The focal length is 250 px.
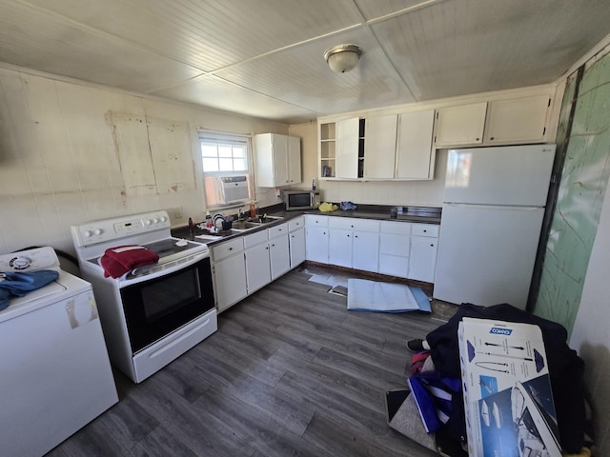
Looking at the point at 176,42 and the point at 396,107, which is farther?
the point at 396,107

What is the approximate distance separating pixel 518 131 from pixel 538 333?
2.25 meters

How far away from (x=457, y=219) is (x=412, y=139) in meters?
1.14

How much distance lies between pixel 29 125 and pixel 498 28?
2994 mm

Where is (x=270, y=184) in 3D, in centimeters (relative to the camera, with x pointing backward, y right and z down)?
(-356, -49, -63)

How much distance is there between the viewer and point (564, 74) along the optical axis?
2.11 meters

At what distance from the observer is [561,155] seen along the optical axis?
2094 mm

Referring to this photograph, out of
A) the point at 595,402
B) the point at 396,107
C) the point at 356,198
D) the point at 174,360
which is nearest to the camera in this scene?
the point at 595,402

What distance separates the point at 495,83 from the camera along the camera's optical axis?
7.63 feet

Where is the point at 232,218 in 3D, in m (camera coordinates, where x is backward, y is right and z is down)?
(-3.03, -0.88, -0.12)

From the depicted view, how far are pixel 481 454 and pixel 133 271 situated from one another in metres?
2.21

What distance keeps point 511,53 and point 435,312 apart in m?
2.28

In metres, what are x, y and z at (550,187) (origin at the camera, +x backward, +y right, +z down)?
(-2.20, 2.15, -0.36)

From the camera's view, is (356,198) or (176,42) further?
(356,198)

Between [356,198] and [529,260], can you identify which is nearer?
[529,260]

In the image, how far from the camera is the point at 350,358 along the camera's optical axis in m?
2.04

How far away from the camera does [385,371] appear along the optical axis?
189 cm

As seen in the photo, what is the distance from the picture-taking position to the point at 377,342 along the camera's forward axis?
7.26 feet

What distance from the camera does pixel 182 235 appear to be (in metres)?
2.68

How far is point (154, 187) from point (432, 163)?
10.1 ft

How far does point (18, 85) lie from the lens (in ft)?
5.45

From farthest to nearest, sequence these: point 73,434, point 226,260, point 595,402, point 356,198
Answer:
point 356,198 > point 226,260 > point 73,434 > point 595,402

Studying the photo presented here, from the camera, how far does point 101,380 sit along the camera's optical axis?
158 cm
